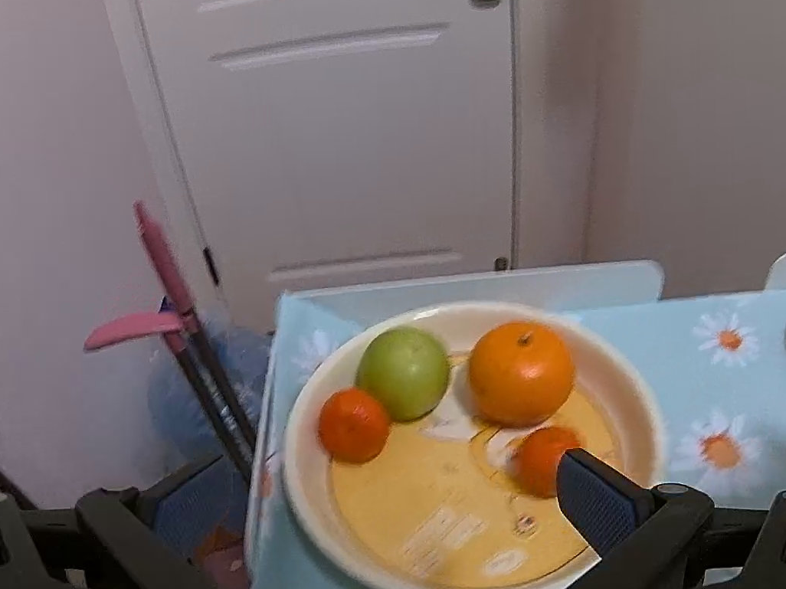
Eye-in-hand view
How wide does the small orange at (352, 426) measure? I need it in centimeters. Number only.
3.9
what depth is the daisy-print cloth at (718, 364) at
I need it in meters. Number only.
0.355
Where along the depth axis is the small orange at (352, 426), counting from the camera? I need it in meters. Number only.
0.305
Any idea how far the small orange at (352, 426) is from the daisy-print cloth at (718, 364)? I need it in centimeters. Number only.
25.5
